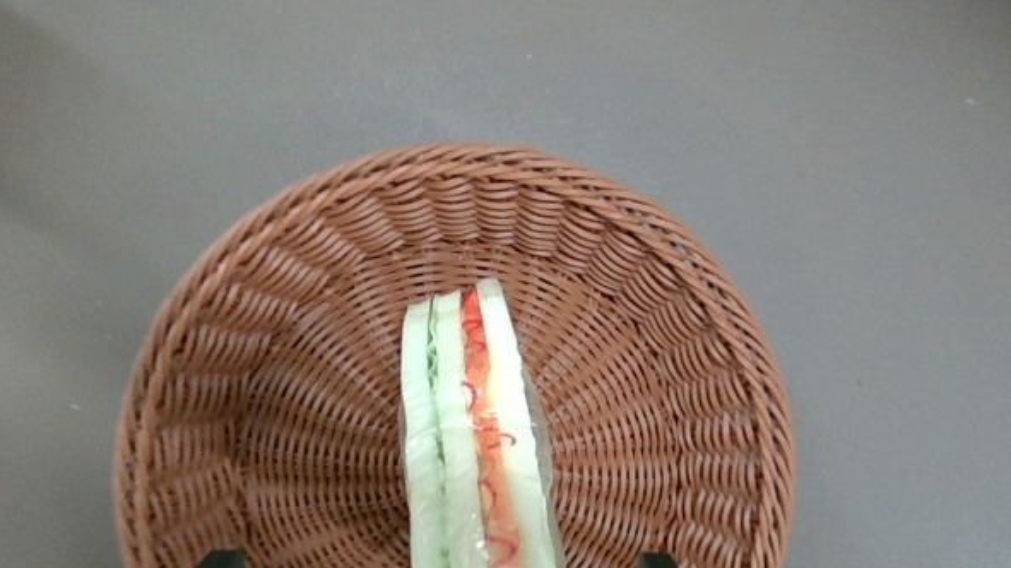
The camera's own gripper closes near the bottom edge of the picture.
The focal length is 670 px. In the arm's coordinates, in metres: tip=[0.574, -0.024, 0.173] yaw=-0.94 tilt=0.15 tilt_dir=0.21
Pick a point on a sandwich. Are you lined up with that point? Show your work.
Sandwich: at (476, 464)
Where the gripper would land: (447, 496)
Gap right in the image ≈ 0.011 m
Gap up in the image ≈ 0.010 m
Image right, in the arm's axes = (cos(yaw), sin(yaw)) = (cos(-0.94), sin(-0.94)) = (0.590, -0.808)
Image up, in the arm's axes = (-sin(yaw), cos(yaw)) = (0.808, 0.590)
Move = gap right × image right + gap up × image up = 0.011 × (0.590, -0.808) + 0.010 × (0.808, 0.590) = (0.015, -0.003) m
Target = tip + move = (0.574, -0.024) + (0.015, -0.003) = (0.589, -0.027) m
Length of the move = √(0.015² + (-0.003)²) = 0.015 m
Lined up (within 0.02 m)? 0.015 < 0.02, so yes
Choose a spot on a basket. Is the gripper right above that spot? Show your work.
Basket: at (254, 377)
Where the gripper would land: (447, 496)
Gap right in the image ≈ -0.094 m
Gap up in the image ≈ 0.036 m
Image right, in the arm's axes = (cos(yaw), sin(yaw)) = (cos(-0.94), sin(-0.94)) = (0.590, -0.808)
Image up, in the arm's axes = (-sin(yaw), cos(yaw)) = (0.808, 0.590)
Move = gap right × image right + gap up × image up = -0.094 × (0.590, -0.808) + 0.036 × (0.808, 0.590) = (-0.026, 0.097) m
Target = tip + move = (0.574, -0.024) + (-0.026, 0.097) = (0.548, 0.073) m
Length of the move = √((-0.026)² + 0.097²) = 0.100 m
Lined up (within 0.02 m)? 0.100 ≥ 0.02, so no
